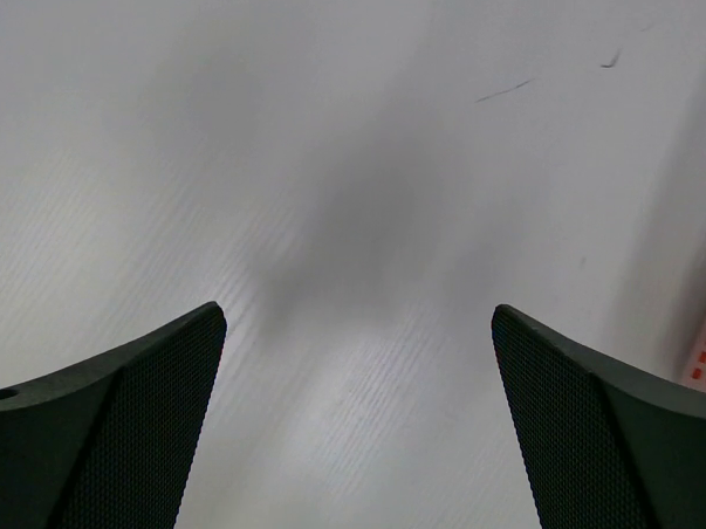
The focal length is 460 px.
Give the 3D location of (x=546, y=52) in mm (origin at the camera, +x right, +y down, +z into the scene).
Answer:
(113, -124, 262)

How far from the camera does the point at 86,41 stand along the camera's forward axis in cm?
24.1

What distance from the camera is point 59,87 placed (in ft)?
0.79

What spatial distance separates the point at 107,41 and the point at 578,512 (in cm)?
28.6

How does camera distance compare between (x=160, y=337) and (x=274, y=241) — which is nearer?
(x=160, y=337)

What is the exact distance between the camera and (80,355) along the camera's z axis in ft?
0.81

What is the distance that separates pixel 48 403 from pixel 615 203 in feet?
0.95

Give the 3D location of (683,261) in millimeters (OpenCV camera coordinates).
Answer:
(203, -2, 275)

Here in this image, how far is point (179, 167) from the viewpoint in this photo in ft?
0.81

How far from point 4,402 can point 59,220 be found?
20.1 cm

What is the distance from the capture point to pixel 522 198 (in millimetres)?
265

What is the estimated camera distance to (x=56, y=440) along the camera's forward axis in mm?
73

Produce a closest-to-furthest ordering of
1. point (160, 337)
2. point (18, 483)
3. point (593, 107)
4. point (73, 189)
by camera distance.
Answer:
point (18, 483) < point (160, 337) < point (73, 189) < point (593, 107)

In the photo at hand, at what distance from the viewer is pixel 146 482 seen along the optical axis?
0.10m

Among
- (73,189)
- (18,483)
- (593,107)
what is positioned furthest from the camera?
(593,107)

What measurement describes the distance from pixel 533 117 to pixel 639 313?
136 millimetres

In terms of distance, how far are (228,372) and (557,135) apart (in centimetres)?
23.3

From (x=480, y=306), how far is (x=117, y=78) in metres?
0.23

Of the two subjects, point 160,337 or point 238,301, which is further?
point 238,301

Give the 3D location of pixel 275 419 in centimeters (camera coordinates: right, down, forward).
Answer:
(-4.3, 8.7, 26.0)

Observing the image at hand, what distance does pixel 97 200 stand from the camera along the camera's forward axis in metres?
0.24

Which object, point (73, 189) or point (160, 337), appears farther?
point (73, 189)

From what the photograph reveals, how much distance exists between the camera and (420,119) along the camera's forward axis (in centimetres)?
25.7
